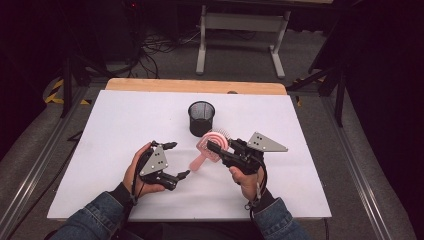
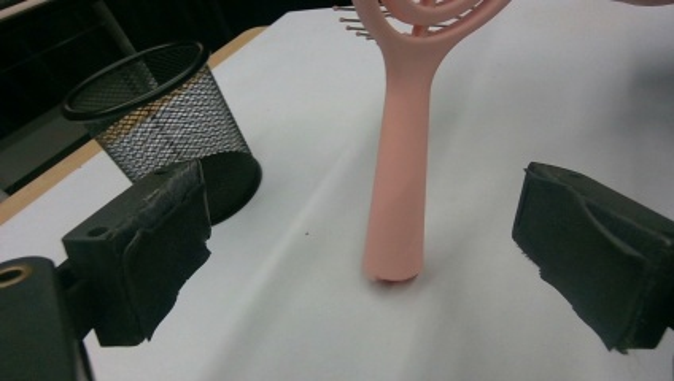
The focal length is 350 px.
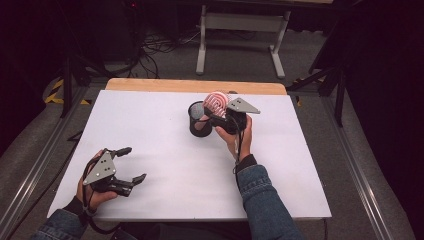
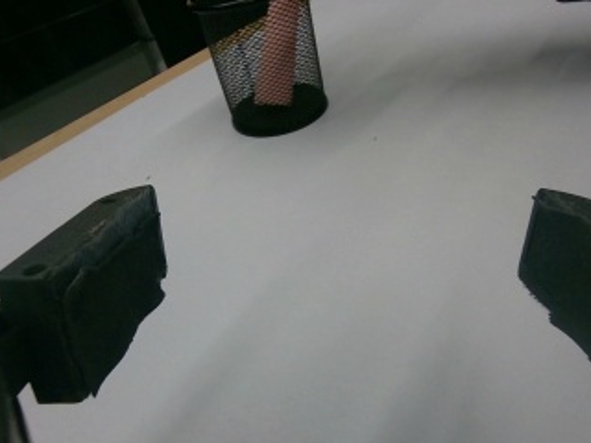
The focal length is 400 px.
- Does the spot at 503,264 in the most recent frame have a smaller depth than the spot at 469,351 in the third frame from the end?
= No.
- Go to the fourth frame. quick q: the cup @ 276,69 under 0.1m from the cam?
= No.
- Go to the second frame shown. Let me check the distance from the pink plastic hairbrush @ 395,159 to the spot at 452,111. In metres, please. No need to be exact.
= 0.15
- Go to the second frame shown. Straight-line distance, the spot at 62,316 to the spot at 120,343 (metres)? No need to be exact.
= 0.02
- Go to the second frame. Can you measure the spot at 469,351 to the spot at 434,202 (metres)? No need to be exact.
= 0.09
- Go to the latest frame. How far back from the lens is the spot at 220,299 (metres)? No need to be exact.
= 0.20
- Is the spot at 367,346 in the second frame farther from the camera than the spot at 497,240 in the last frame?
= No.
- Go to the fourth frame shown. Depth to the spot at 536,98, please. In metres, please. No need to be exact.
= 0.28
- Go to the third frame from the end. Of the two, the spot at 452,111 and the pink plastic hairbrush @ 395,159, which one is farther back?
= spot at 452,111
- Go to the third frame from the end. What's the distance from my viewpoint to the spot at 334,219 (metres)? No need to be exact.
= 0.21
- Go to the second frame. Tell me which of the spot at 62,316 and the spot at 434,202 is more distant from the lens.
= spot at 434,202
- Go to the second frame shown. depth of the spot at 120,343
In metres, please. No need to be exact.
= 0.07
